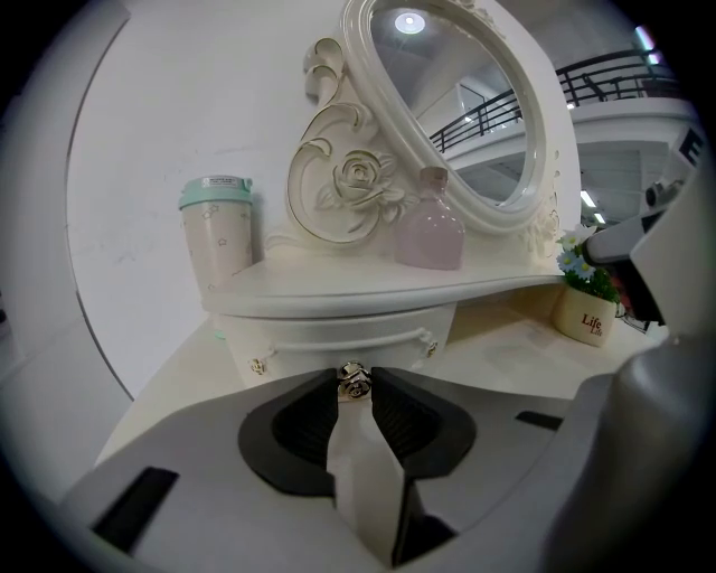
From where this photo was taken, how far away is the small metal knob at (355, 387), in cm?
It's 9.9 cm away.
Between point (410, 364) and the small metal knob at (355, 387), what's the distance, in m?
About 0.046 m.
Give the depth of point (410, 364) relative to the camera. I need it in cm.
It's roughly 11.8 cm from the lens.
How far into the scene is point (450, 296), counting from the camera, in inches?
I'd say 4.3 in.
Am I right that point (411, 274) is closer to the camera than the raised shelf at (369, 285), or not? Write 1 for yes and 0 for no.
0
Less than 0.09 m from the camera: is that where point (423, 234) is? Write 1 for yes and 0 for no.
0
